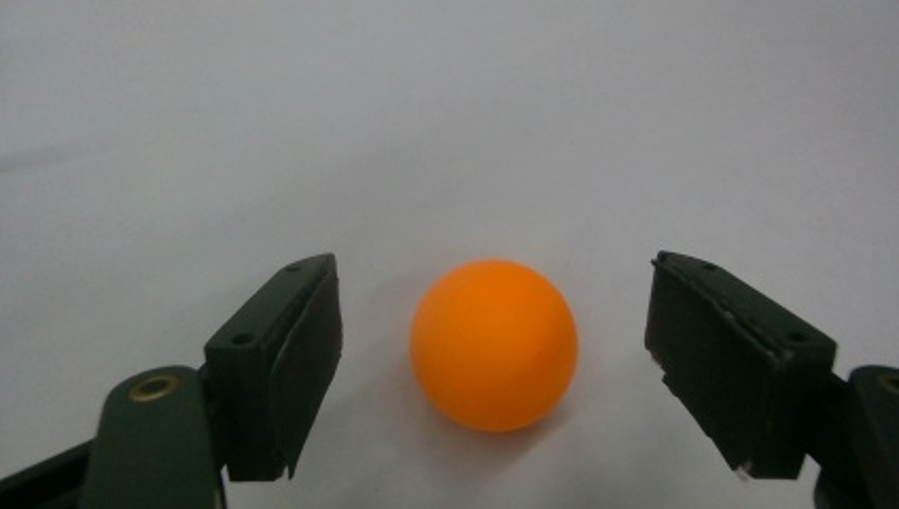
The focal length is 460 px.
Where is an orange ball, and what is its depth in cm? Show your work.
Pixel: (495, 334)
Opposite edges: (492, 261), (492, 429)
Size in the image = 429 − 261 = 168 px
Actual size ≈ 3.8 cm
Distance = focal length × actual size ÷ size in the image = 460 × 3.8 ÷ 168 = 10.4 cm
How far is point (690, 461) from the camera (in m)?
0.120
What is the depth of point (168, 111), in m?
0.171
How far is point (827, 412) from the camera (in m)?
0.064
